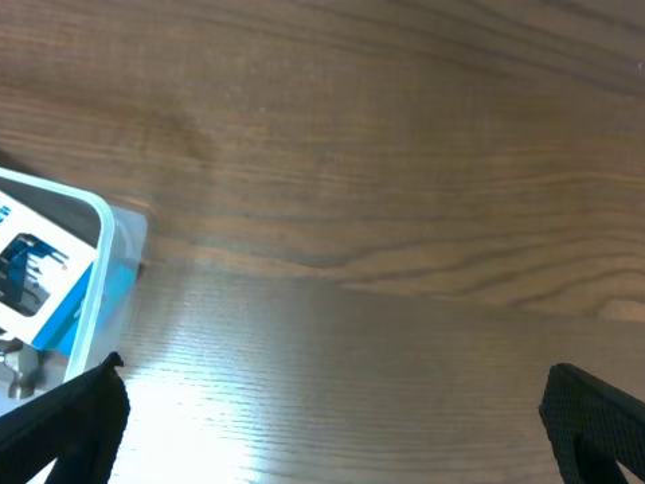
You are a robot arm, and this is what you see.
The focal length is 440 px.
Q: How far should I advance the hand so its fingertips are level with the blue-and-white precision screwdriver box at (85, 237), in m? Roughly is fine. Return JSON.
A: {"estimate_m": 0.24}
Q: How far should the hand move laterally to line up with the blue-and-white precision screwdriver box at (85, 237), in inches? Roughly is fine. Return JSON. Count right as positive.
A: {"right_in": -8}
